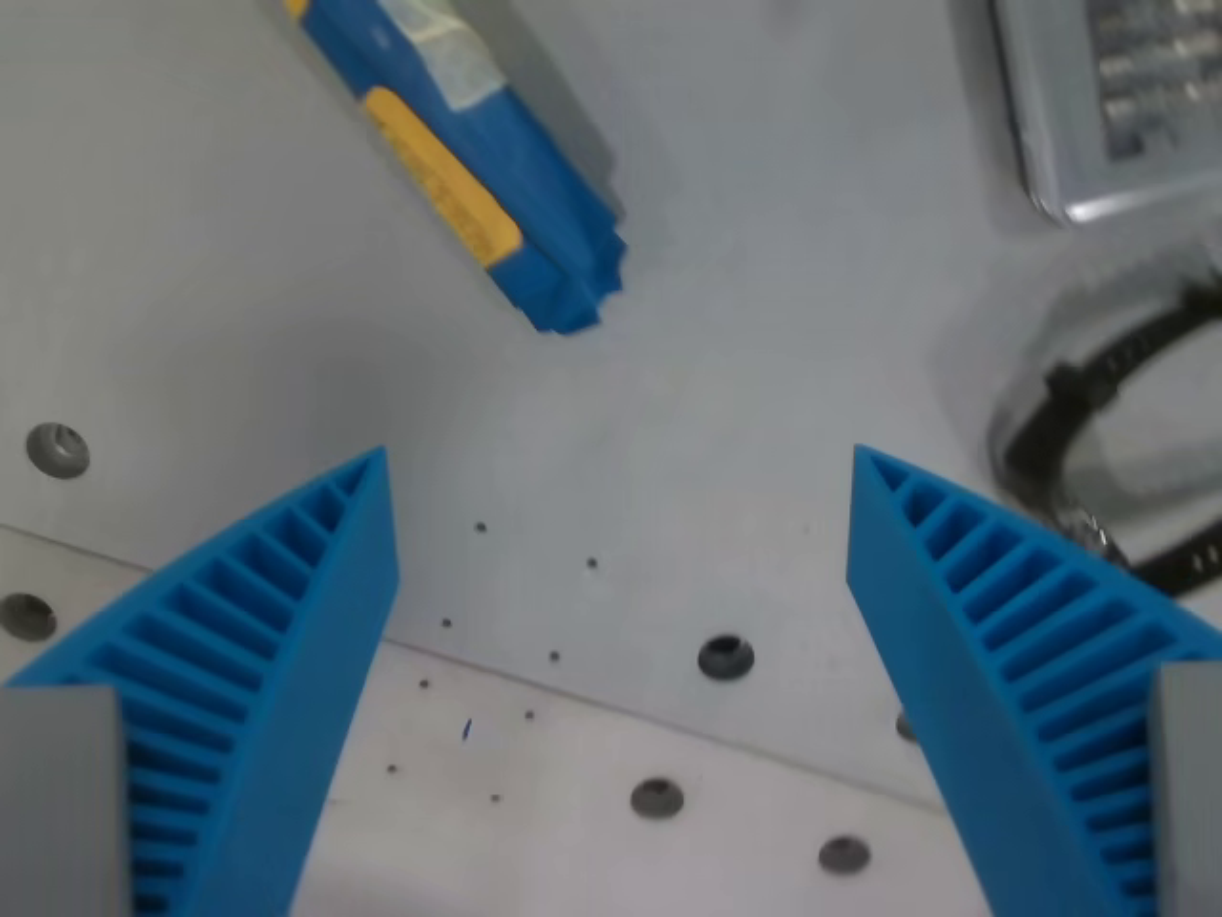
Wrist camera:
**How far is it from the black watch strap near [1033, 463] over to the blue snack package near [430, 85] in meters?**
0.184

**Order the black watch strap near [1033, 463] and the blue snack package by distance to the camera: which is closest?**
blue snack package

